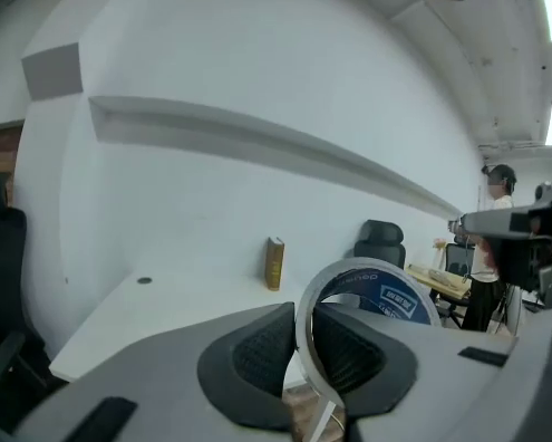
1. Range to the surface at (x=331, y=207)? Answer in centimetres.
The camera is 95.2 centimetres from the surface at (x=331, y=207).
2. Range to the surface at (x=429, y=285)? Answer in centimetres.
The camera is 93.3 centimetres from the surface at (x=429, y=285).
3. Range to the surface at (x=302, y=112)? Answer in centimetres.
The camera is 67.2 centimetres from the surface at (x=302, y=112).
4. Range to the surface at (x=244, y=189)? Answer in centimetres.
The camera is 79.2 centimetres from the surface at (x=244, y=189).
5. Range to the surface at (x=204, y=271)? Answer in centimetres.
The camera is 77.9 centimetres from the surface at (x=204, y=271).
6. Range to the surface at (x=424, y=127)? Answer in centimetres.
The camera is 98.7 centimetres from the surface at (x=424, y=127).
